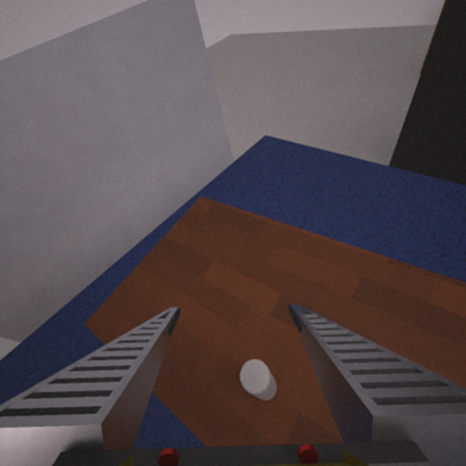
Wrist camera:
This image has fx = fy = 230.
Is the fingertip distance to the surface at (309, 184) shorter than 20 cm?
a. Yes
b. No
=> b
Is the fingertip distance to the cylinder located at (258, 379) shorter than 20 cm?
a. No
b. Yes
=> b
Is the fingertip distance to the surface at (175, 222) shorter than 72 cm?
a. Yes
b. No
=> a
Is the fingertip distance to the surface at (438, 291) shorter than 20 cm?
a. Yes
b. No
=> b
